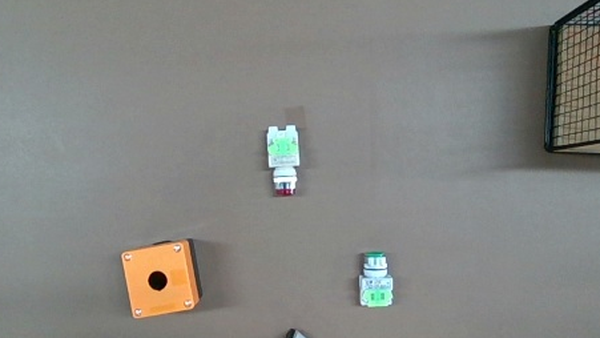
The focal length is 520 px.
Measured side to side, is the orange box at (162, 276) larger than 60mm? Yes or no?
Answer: yes
